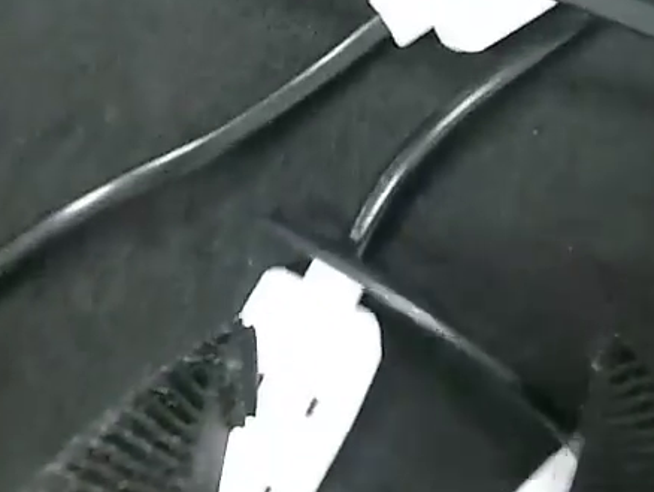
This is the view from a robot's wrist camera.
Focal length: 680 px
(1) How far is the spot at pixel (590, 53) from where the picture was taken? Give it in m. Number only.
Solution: 0.142
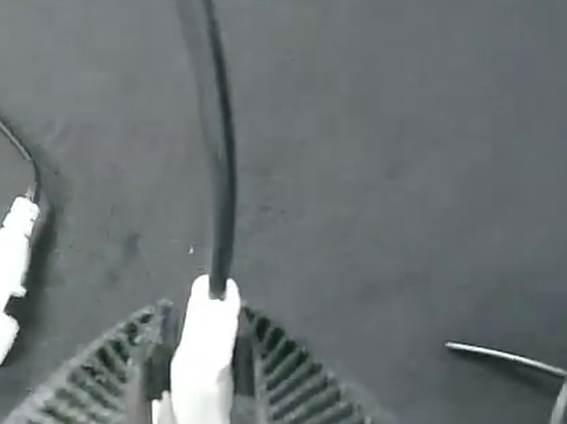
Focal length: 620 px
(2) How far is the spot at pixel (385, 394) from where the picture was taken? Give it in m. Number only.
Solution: 0.219
